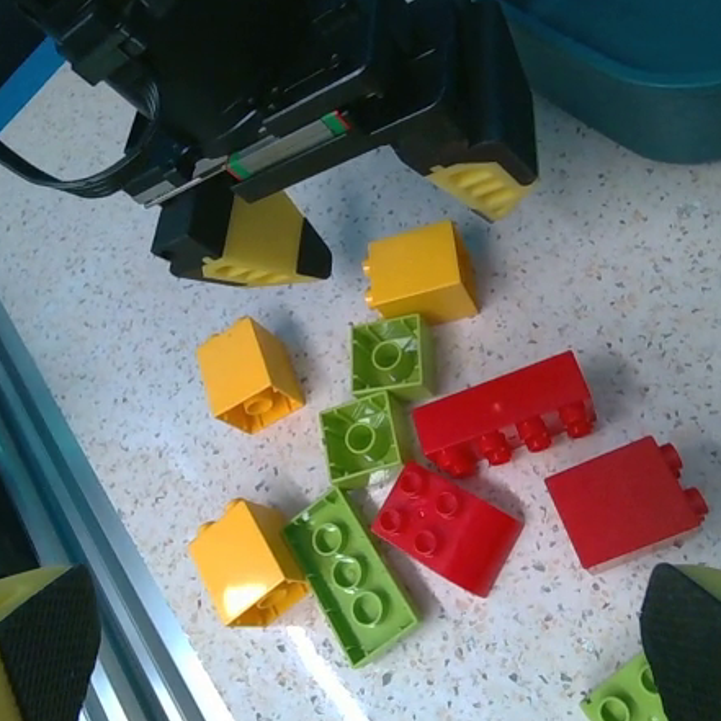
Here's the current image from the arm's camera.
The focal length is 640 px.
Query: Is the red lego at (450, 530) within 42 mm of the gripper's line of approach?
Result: no
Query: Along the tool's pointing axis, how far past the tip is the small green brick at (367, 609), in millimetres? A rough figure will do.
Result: about 112 mm
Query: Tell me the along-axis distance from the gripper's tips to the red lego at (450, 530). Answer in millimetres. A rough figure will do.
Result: about 116 mm
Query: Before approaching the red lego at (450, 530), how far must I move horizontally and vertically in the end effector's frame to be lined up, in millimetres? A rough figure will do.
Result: right: 31 mm; down: 88 mm
